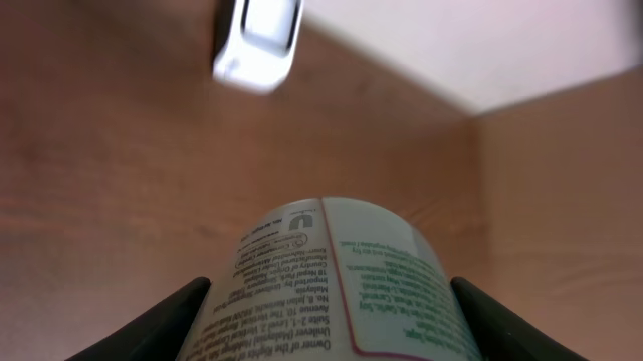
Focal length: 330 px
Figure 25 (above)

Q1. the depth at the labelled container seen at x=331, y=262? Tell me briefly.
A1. Around 6.7 centimetres.

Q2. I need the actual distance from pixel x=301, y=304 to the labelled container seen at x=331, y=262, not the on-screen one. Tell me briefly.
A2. Around 1.2 centimetres.

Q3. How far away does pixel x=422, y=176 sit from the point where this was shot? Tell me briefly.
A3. Somewhere near 74.6 centimetres.

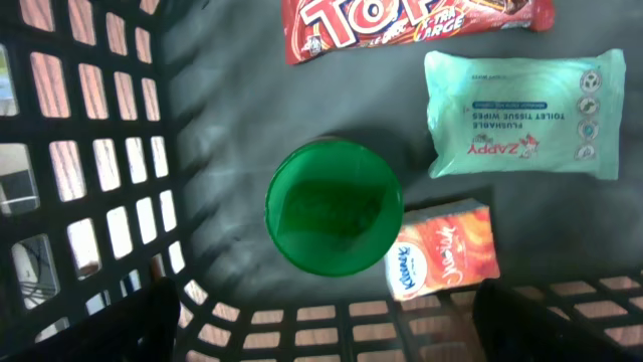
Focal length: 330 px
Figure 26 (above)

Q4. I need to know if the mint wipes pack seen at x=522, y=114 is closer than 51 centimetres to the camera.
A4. yes

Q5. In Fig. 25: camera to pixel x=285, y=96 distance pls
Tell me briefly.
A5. It's about 50.0 centimetres away.

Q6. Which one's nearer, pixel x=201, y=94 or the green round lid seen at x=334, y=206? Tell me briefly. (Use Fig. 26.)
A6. The green round lid seen at x=334, y=206, I think.

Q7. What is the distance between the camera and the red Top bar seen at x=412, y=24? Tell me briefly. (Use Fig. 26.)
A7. Its depth is about 21.1 centimetres.

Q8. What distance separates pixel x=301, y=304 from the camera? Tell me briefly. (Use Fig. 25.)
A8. Around 5.9 centimetres.

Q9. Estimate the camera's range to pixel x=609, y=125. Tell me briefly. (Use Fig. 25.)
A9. 77.2 centimetres.

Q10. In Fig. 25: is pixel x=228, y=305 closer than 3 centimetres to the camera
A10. no

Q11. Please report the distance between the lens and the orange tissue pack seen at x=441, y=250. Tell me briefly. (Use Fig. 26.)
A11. It's about 21.8 centimetres away.

